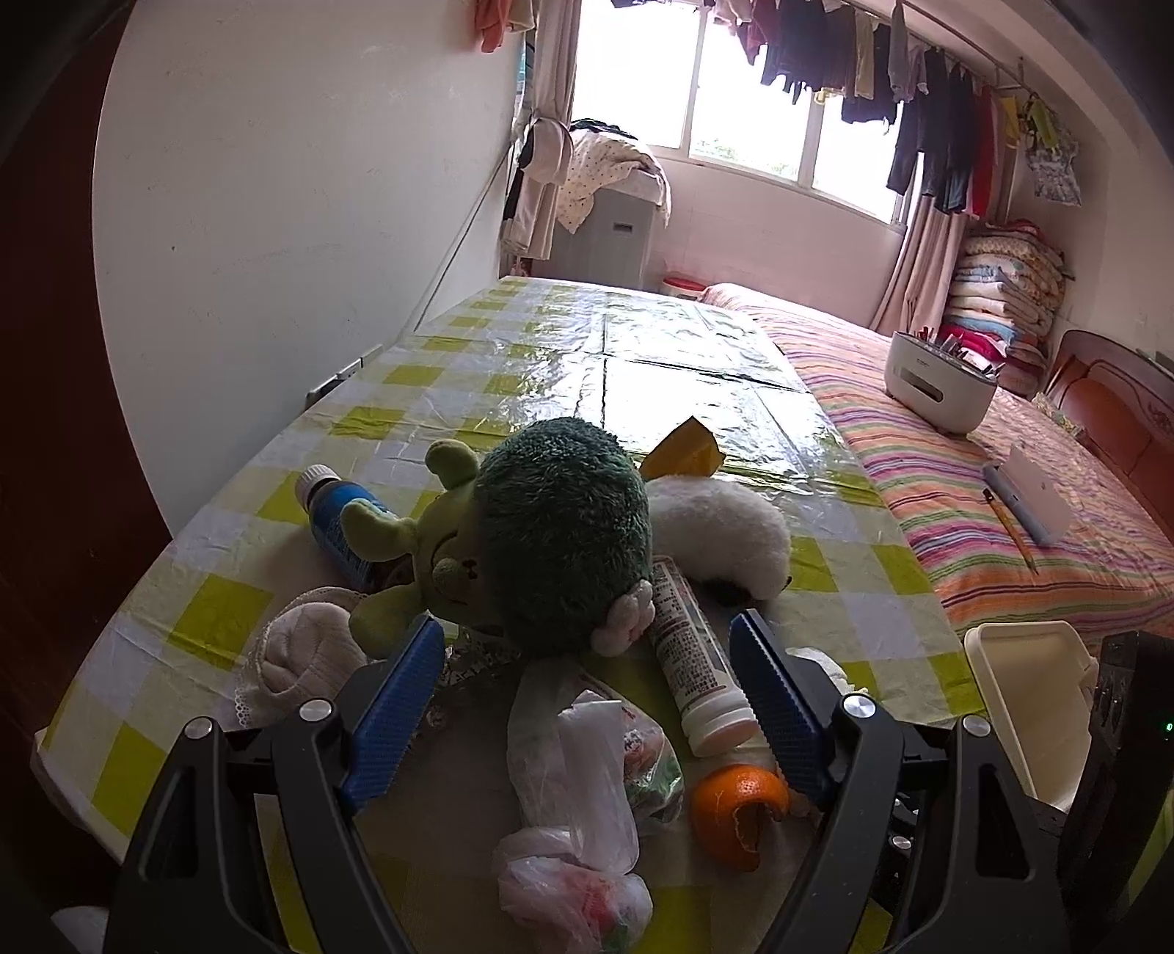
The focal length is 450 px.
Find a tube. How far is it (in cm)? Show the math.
Position in the image: (693, 660)
Opposite edges: (661, 667), (718, 644)
Apparent span = sqrt((718 - 661)^2 + (667 - 644)^2) = 61 px
Actual span: about 2.6 cm
Depth = focal length * actual span / apparent span = 450 * 2.6 / 61 = 19.2 cm
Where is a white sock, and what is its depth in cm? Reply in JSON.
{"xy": [293, 652], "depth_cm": 13.5}
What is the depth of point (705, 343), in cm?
67.2
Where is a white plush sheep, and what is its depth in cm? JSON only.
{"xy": [722, 529], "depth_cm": 23.0}
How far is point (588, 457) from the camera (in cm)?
15.8
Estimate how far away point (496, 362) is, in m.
0.50
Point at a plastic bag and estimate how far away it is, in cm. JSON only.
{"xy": [580, 777], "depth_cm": 9.4}
